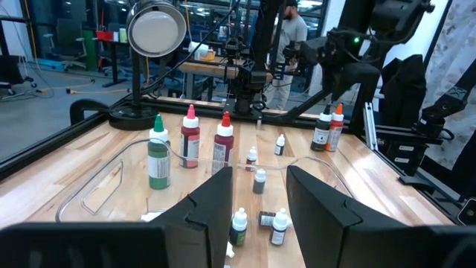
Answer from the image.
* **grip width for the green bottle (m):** 0.032
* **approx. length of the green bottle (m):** 0.122
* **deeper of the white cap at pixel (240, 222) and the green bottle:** green bottle
